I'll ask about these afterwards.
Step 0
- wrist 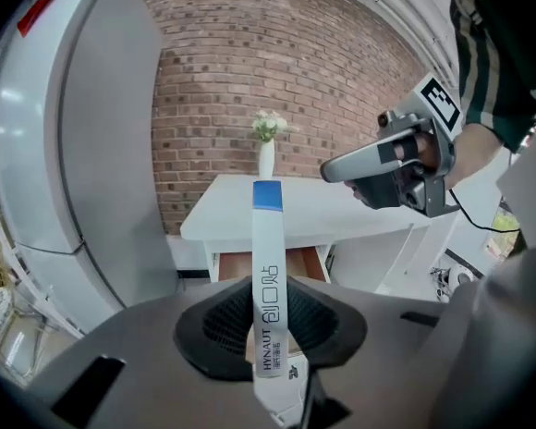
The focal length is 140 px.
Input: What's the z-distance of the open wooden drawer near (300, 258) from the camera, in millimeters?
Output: Approximately 480 millimeters.
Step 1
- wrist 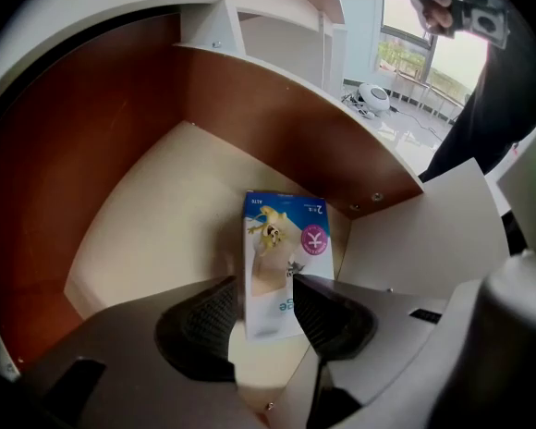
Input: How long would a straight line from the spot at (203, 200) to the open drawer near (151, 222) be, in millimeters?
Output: Close to 56 millimeters.
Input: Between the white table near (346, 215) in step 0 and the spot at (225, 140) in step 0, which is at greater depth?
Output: The spot at (225, 140) in step 0 is farther.
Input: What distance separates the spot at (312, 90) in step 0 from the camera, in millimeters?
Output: The camera is 645 millimeters from the spot at (312, 90) in step 0.
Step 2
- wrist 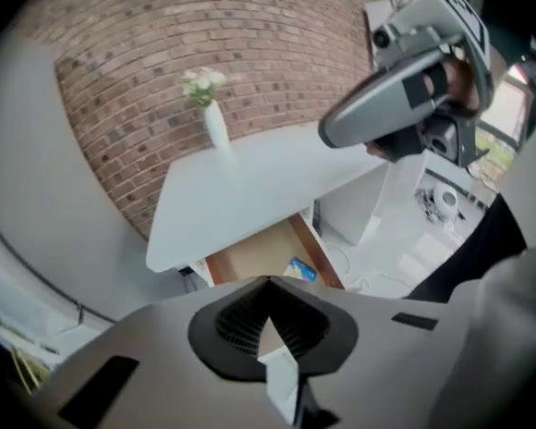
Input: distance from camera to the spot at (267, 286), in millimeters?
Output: Around 102 millimeters.
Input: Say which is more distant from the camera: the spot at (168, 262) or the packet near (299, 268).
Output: That's the packet near (299, 268).
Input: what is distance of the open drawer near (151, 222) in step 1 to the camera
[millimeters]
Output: The camera is 114 millimeters from the open drawer near (151, 222) in step 1.
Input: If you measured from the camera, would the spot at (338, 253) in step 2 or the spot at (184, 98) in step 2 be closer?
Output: Should be the spot at (184, 98) in step 2.
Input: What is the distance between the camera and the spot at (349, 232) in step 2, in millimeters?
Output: Around 971 millimeters.
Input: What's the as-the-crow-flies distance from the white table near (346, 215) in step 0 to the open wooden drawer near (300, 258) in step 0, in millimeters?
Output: I get 220 millimeters.
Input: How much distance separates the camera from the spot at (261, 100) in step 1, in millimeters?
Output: It's about 93 millimeters away.
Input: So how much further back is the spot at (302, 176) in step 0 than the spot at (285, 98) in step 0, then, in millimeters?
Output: That's about 233 millimeters.
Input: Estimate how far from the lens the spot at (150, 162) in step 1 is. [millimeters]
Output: It's roughly 124 millimeters from the lens.
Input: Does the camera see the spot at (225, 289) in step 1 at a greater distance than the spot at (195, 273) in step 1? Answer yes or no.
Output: No.
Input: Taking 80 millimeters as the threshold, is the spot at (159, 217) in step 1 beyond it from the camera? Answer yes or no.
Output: Yes.
